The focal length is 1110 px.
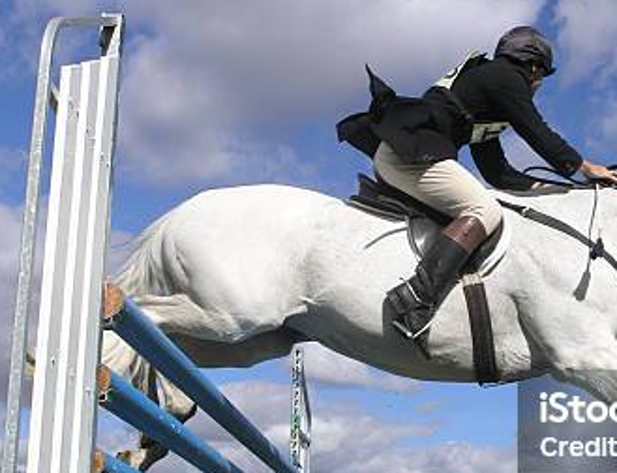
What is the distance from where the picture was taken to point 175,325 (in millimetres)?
5298

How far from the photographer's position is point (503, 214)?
17.6ft

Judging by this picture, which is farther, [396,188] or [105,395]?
[396,188]

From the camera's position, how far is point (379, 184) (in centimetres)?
552

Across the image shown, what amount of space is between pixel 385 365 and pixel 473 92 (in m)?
1.42

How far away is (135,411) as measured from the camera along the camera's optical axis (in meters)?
4.06

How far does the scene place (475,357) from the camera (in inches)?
203

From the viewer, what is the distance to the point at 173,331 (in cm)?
533

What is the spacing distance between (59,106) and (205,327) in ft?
5.79

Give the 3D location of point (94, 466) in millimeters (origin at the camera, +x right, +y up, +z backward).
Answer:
(-706, -763, -3748)

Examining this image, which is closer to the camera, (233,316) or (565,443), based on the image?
(233,316)

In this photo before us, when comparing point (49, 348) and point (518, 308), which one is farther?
point (518, 308)

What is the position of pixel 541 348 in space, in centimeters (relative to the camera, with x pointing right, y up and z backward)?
(110, -53, -520)

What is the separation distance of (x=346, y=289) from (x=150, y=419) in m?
1.33

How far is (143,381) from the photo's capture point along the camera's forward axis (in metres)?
5.39

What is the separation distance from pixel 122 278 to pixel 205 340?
1.77 feet

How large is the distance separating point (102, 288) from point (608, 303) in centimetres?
260

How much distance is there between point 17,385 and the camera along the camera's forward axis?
335 cm

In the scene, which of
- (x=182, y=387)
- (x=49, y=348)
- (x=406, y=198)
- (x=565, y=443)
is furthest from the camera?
(x=565, y=443)

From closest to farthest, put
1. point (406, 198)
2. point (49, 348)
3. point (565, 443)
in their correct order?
point (49, 348) → point (406, 198) → point (565, 443)

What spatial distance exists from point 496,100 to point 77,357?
2.70m

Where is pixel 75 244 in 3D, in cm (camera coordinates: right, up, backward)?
(-76, -3, -373)

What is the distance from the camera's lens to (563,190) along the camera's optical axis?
18.8 ft
